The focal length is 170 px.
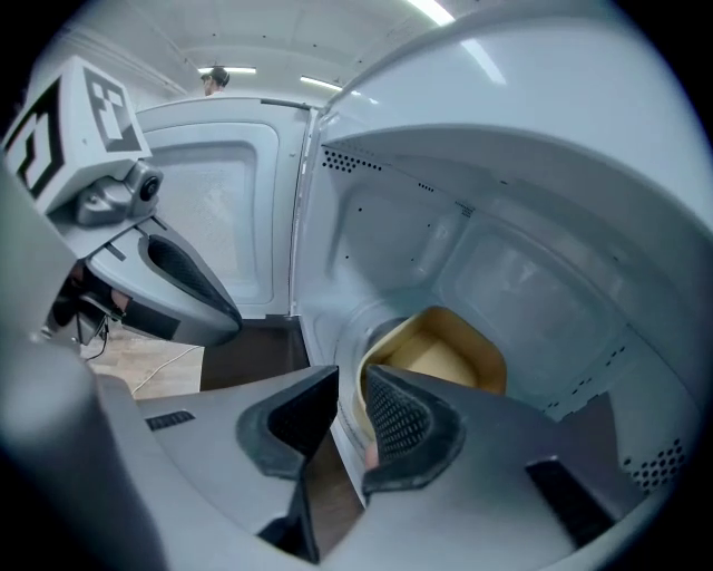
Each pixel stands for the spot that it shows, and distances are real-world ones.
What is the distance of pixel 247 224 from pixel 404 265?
0.243 m

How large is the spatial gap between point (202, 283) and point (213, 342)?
4.8 cm

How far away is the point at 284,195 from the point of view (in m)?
0.137

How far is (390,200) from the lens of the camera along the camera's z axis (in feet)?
0.624

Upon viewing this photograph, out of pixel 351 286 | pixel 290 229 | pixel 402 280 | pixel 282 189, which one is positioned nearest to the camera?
pixel 282 189

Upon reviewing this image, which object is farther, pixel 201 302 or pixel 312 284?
pixel 312 284

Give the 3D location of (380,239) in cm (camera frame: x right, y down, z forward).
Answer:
(3.7, -6.1, 23.3)

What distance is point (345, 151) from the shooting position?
0.123 metres

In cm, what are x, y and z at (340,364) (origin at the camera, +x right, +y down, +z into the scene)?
(-1.4, 8.3, 16.0)

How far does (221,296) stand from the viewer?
0.110m

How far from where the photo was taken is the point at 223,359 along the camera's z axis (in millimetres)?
168

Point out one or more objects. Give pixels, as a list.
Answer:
- container (446, 358)

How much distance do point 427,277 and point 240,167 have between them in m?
0.325

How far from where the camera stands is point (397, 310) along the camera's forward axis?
25.0cm

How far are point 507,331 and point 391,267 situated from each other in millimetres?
209

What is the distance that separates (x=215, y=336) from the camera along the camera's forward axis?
89 mm

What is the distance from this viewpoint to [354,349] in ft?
0.589

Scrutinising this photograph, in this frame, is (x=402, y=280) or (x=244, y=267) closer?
(x=244, y=267)
